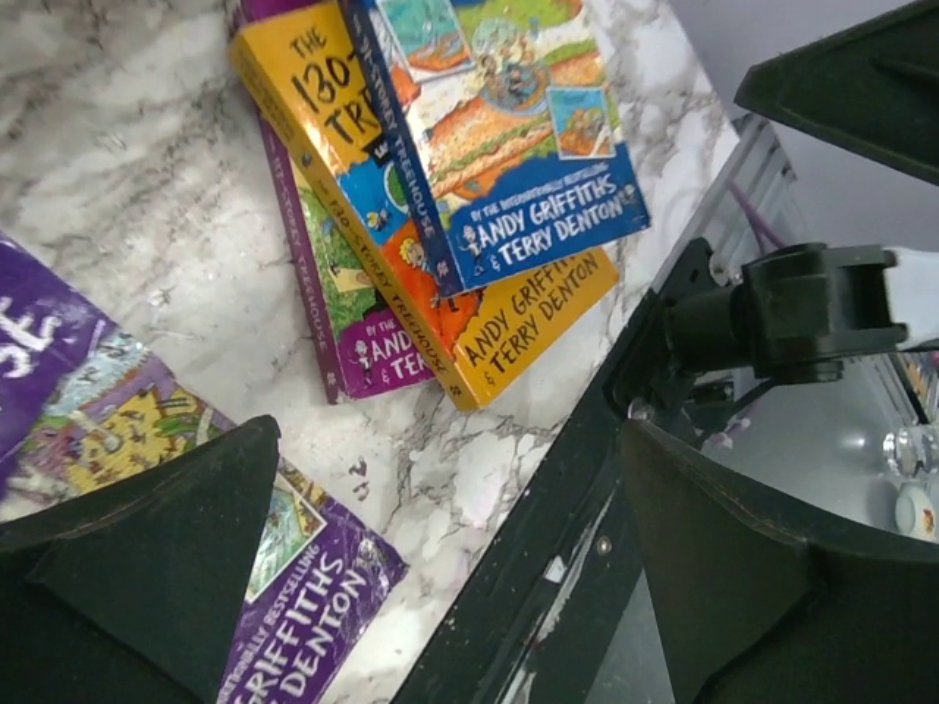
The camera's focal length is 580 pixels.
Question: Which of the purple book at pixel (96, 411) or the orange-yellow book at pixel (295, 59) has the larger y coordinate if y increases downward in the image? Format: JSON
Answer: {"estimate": "the purple book"}

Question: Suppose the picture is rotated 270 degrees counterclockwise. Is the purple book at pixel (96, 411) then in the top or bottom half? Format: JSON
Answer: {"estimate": "top"}

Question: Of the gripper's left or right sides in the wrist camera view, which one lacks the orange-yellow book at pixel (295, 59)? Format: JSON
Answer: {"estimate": "right"}

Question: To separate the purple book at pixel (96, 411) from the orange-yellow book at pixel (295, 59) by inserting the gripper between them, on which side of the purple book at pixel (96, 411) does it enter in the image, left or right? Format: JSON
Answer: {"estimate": "right"}

